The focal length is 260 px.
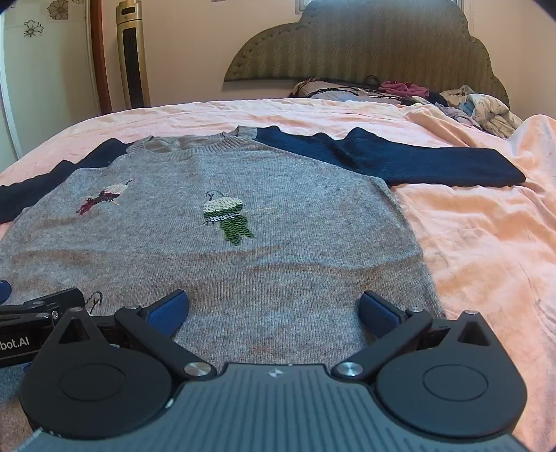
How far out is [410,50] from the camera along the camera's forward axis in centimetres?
104.3

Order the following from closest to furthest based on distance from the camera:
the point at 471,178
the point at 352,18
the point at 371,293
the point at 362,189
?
the point at 371,293 → the point at 362,189 → the point at 471,178 → the point at 352,18

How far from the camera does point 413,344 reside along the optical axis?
6.7 centimetres

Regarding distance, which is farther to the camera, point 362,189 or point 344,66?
point 344,66

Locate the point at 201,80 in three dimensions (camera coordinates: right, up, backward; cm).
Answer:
(-38.9, 79.4, -114.9)

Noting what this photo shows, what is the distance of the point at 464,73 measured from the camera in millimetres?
1085

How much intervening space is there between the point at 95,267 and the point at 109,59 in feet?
5.042

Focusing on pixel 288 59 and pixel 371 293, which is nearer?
pixel 371 293

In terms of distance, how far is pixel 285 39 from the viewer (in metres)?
1.035

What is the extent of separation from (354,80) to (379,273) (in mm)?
1381

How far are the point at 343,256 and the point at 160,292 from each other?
0.383 ft

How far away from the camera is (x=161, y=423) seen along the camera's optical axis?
0.036m

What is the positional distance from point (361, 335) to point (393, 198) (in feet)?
0.411

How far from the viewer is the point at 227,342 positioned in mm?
117

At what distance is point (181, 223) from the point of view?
0.629ft

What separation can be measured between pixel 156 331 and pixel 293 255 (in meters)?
0.108

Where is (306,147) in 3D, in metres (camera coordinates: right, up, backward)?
(0.038, 0.104, -0.304)

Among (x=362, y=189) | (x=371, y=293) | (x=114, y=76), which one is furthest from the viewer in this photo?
(x=114, y=76)

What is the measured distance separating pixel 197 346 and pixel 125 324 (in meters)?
0.056

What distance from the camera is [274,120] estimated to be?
1.362 feet

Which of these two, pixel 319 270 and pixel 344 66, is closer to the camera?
pixel 319 270

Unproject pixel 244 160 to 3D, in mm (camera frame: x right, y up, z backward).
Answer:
(-35, 81, -283)

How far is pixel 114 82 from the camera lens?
108.6 centimetres
